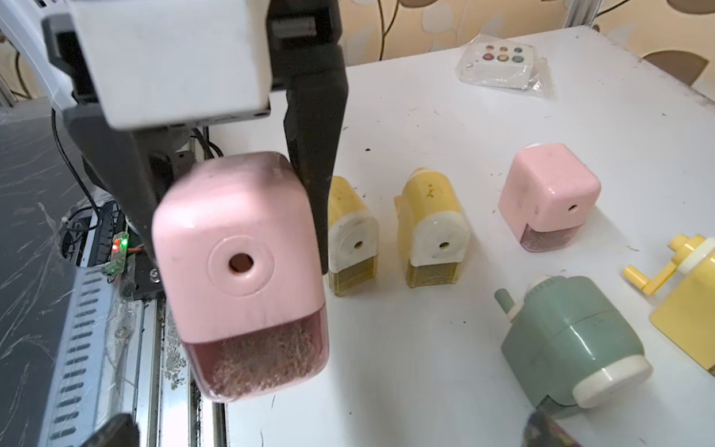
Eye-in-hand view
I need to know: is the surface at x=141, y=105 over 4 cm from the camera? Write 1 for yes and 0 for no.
1
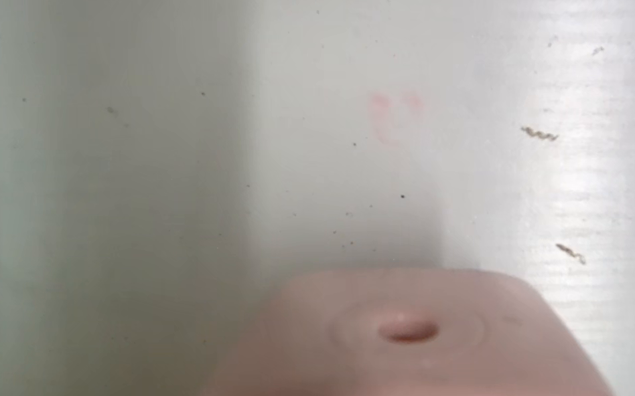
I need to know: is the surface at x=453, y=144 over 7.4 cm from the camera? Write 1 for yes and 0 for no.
1
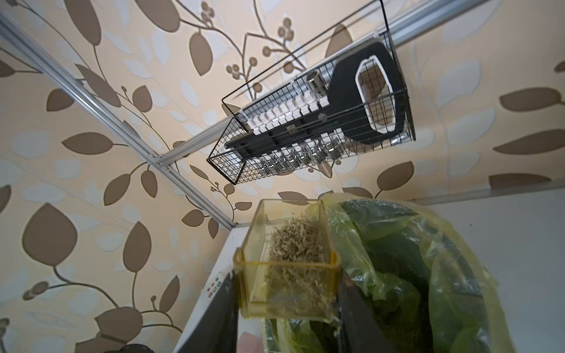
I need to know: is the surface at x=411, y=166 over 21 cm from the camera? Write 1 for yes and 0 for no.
1
